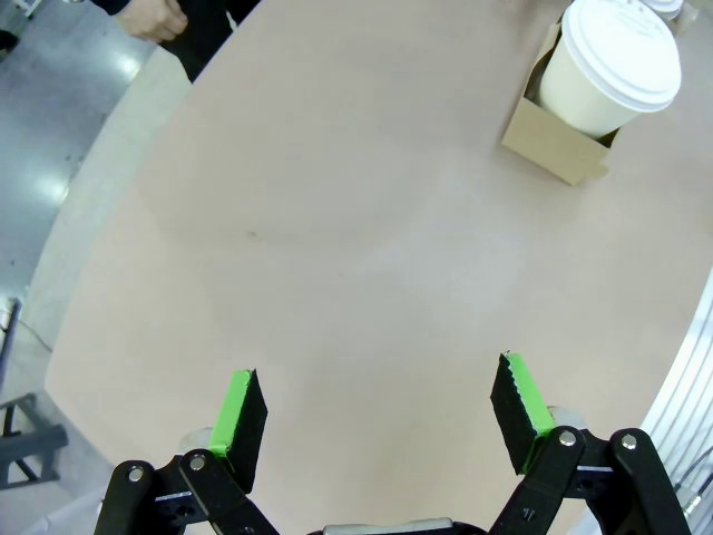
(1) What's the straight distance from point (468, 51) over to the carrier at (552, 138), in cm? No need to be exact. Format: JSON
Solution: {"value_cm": 15}
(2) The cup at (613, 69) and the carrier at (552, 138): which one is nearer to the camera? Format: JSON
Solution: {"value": "cup"}
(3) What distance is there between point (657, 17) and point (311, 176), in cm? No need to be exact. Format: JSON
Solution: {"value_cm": 33}
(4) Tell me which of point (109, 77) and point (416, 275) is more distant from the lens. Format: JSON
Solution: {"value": "point (109, 77)"}
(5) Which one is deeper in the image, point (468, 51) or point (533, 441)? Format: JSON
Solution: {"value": "point (468, 51)"}
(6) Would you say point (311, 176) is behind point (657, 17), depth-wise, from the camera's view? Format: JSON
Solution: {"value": true}
